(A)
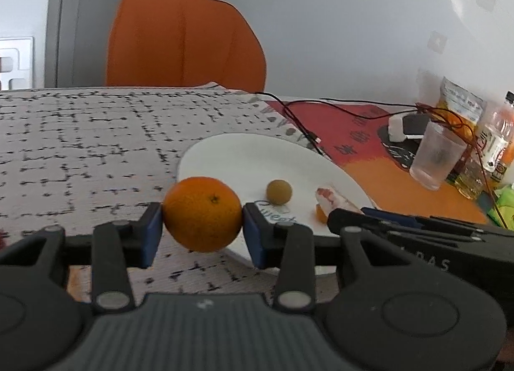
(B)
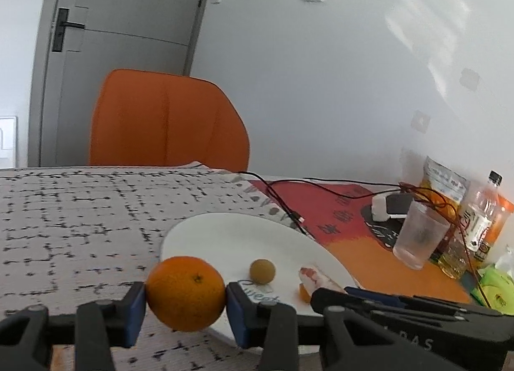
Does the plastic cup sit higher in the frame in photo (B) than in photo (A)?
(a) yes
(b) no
(b) no
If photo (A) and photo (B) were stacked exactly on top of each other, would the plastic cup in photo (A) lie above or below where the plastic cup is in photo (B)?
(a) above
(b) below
(a) above
